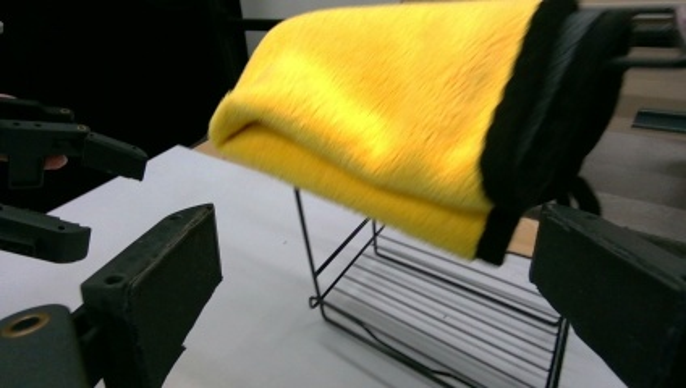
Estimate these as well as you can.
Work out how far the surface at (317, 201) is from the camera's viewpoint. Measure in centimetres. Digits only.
52.1
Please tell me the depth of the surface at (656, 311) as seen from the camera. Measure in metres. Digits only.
0.061
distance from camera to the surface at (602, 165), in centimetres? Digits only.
156.6
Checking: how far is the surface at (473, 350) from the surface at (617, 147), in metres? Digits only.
1.848
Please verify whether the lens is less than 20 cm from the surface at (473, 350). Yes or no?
no
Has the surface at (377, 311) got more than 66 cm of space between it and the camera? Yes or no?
no
